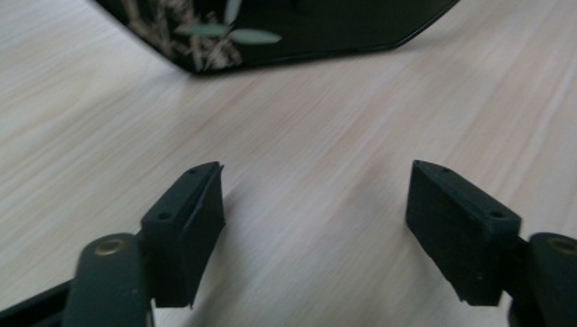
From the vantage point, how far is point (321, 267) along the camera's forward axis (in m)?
0.102

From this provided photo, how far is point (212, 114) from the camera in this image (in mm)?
129

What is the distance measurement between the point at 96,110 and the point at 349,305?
0.414ft

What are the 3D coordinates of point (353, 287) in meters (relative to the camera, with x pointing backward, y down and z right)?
(-0.100, 0.041, 0.022)

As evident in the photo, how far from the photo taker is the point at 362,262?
0.103 m

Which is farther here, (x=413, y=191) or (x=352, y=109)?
(x=352, y=109)

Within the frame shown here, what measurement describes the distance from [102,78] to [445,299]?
0.164 m

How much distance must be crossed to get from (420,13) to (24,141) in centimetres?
17.5

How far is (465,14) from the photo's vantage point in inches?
6.47

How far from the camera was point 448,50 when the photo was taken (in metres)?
0.151

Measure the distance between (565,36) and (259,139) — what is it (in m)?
0.171

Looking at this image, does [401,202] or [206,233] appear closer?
[206,233]

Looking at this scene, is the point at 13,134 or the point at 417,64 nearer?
the point at 13,134

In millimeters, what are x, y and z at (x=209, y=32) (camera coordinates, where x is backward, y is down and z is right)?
(-119, -52, -31)

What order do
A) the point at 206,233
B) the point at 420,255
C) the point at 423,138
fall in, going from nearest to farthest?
the point at 206,233, the point at 420,255, the point at 423,138

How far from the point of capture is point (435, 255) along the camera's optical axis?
0.081 m

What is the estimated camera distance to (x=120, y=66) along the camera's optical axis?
140mm

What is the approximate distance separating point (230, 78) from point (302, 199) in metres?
0.066

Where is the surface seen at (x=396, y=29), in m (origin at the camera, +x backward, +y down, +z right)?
(-0.139, -0.062, 0.050)

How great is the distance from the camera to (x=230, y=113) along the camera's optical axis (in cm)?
12.9

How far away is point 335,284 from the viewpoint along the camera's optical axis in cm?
10.0

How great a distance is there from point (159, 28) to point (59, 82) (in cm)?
6.0

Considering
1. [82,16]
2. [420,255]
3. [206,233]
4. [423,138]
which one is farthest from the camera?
[82,16]
